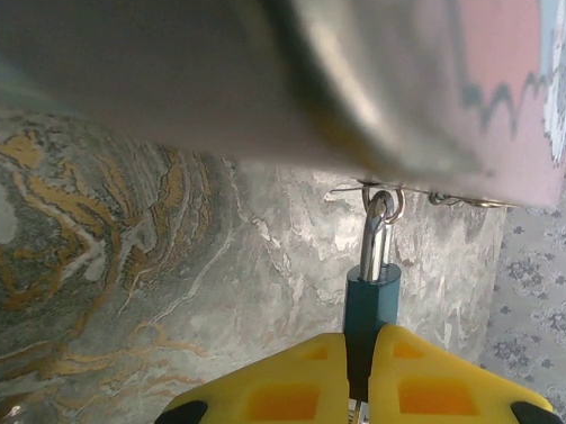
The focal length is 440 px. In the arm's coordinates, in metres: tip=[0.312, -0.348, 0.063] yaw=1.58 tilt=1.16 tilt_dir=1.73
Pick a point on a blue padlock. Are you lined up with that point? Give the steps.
Blue padlock: pixel (371, 305)
Where the gripper would land if lowered straight down: (191, 305)
Offset right in the picture: about -0.001 m
Offset up in the picture: about 0.013 m
Picture right, in the arm's axes = (cos(yaw), sin(yaw)) = (cos(1.58), sin(1.58)) = (-0.009, 1.000)
Picture up, in the arm's axes = (-sin(yaw), cos(yaw)) = (-1.000, -0.009)
Move = offset right * picture right + offset up * picture up = -0.001 * (-0.009, 1.000) + 0.013 * (-1.000, -0.009) = (-0.013, -0.001) m
New position = tip + move = (0.312, -0.348) + (-0.013, -0.001) = (0.299, -0.349) m
Distance to move = sqrt((-0.013)^2 + (-0.001)^2) = 0.013 m
Lined up (within 0.02 m)? 0.013 < 0.02, so yes
